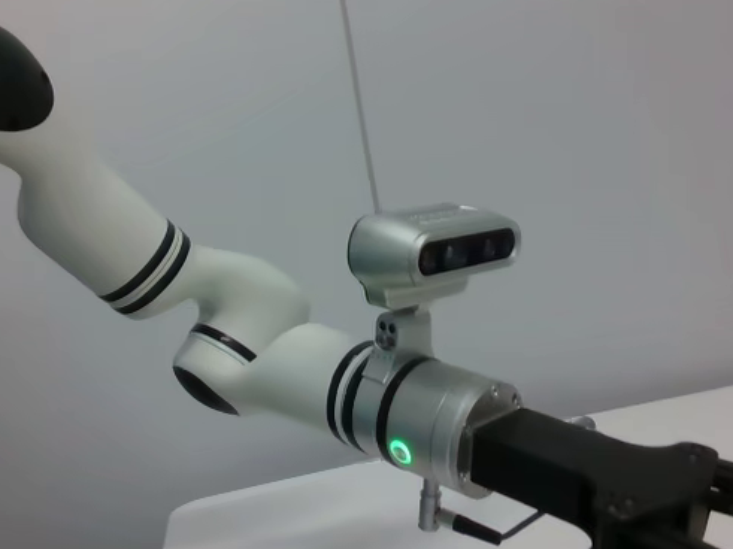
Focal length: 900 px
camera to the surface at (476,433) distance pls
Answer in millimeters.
438 millimeters
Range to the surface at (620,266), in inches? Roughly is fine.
35 inches
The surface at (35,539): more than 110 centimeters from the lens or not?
No
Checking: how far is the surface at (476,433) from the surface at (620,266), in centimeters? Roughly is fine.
49 centimeters
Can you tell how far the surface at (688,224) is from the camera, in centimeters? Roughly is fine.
89 centimeters
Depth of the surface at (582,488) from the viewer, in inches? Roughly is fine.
16 inches
